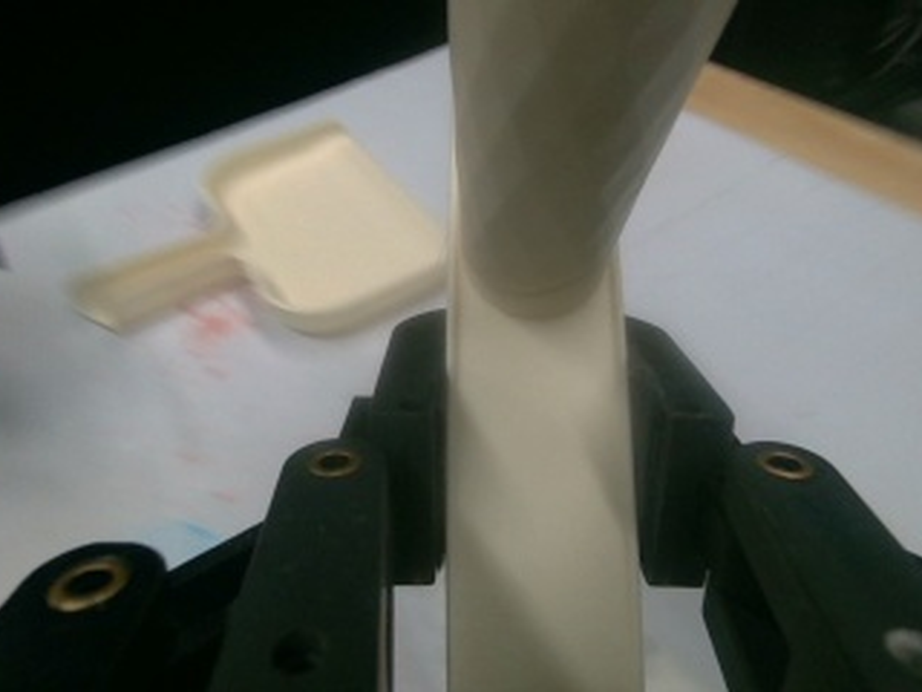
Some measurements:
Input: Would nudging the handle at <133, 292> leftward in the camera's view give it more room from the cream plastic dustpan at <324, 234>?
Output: yes
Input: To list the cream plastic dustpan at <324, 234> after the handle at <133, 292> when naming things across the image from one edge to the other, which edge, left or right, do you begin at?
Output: left
